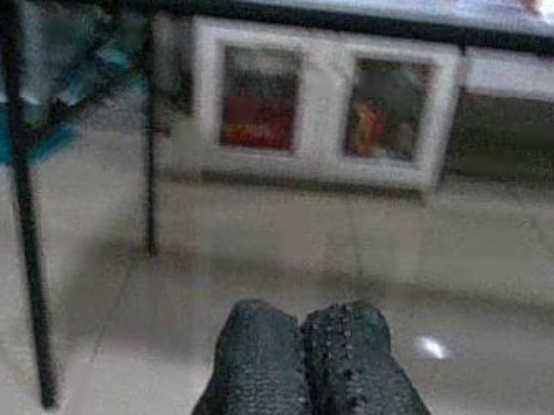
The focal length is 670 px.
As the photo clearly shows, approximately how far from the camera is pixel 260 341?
0.254ft

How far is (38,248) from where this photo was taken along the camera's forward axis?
0.932 m

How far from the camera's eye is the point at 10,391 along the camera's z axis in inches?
41.90

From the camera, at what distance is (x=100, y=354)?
115.7 centimetres

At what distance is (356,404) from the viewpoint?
0.222 ft

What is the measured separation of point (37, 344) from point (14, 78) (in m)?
0.394

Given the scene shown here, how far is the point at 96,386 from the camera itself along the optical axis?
108.8 centimetres

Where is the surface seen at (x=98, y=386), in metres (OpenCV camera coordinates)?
(-0.298, 0.298, 1.088)

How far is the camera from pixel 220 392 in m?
0.069

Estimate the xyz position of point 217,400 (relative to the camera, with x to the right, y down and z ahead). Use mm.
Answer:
(-6, 20, 68)

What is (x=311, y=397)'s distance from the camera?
0.072m

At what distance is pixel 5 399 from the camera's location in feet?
3.439

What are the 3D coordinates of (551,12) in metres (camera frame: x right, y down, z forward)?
(0.315, -0.221, 0.806)
